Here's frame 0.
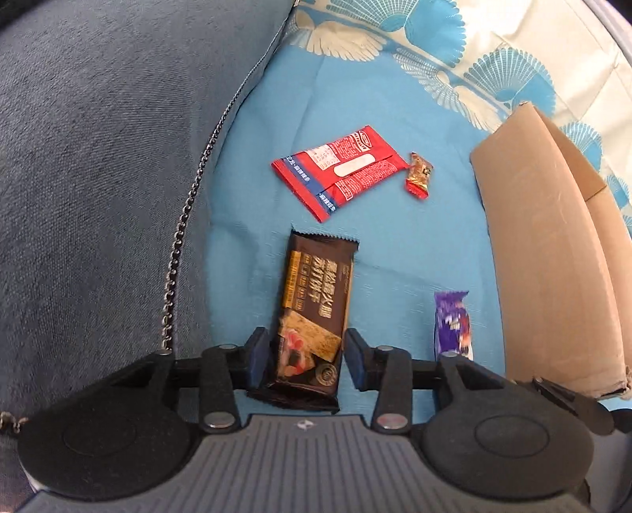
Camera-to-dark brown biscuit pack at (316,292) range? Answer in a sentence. The estimated depth of the dark brown biscuit pack at (316,292) from the camera is 17.4 cm.
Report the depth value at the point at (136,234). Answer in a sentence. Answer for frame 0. In camera coordinates, the point at (136,234) has a depth of 10.7 cm.
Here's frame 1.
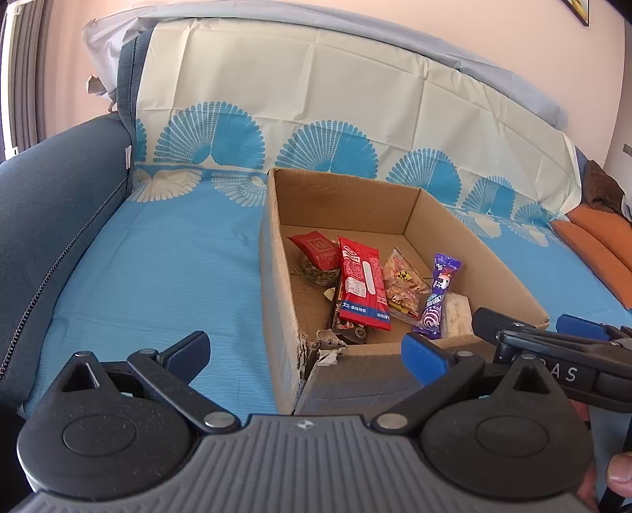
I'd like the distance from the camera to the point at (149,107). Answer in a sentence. Measured from the camera, the point at (149,107) is 54.2 cm away.
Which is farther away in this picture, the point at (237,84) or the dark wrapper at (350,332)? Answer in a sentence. As for the point at (237,84) and the dark wrapper at (350,332), the farther away is the point at (237,84).
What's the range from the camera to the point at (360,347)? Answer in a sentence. The point at (360,347) has a depth from the camera of 18.1 cm.
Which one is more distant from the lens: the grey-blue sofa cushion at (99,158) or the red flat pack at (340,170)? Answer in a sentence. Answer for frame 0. Of the pair the grey-blue sofa cushion at (99,158) and the red flat pack at (340,170), the one farther out is the red flat pack.
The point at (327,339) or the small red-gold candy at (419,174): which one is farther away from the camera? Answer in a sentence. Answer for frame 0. From the camera's viewpoint, the farther of the point at (327,339) and the small red-gold candy at (419,174) is the small red-gold candy at (419,174).
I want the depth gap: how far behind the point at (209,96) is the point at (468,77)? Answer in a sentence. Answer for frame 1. The point at (468,77) sits deeper in the scene than the point at (209,96), by 9.6 cm.
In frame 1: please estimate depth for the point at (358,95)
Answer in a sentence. The depth of the point at (358,95) is 64.7 cm.
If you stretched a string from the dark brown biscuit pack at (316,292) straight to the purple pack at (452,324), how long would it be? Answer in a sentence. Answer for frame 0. A string stretched from the dark brown biscuit pack at (316,292) to the purple pack at (452,324) would measure 10.5 cm.
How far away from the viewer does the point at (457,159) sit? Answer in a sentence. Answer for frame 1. Looking through the camera, the point at (457,159) is about 76.8 cm away.
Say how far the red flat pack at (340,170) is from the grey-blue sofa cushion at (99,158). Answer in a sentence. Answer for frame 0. Measured point to point, the red flat pack at (340,170) and the grey-blue sofa cushion at (99,158) are 20.6 cm apart.
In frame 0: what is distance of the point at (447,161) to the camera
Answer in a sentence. Seen from the camera, the point at (447,161) lies at a depth of 33.3 cm.
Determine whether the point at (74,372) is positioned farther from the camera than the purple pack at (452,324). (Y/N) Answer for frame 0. N
